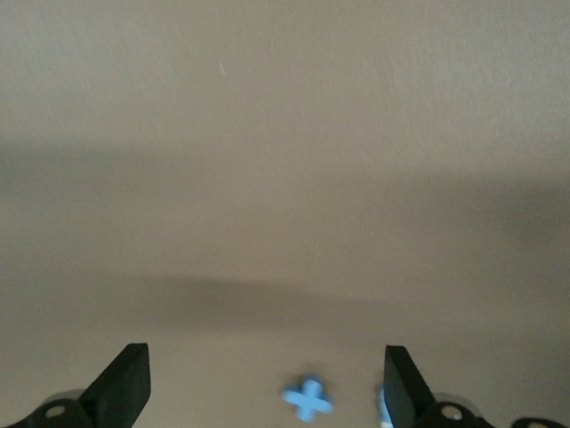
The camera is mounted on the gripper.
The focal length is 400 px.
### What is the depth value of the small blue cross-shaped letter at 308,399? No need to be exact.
0.25 m

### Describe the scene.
A plain, brownish-grey surface with soft shadows fills most of the view. Near the bottom, a small blue X-shaped piece lies between two black gripper fingers. Part of another blue object peeks out beside the right finger.

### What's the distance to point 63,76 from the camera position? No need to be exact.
0.21 m

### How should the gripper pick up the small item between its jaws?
Centre the jaws over it, lower carefully to the surface, and close gently around it.

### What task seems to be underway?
Probably picking up a small object

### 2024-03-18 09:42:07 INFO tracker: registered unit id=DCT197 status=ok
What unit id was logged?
DCT197

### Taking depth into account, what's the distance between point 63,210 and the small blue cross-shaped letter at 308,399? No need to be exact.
0.19 m

